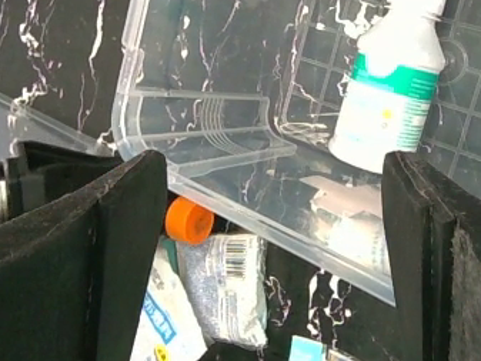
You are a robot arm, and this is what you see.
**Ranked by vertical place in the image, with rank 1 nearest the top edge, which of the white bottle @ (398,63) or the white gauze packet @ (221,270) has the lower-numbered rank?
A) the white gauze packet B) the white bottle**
B

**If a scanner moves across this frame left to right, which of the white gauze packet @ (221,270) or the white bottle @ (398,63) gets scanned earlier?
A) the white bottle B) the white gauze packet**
B

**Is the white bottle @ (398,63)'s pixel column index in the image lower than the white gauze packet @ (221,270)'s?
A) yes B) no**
B

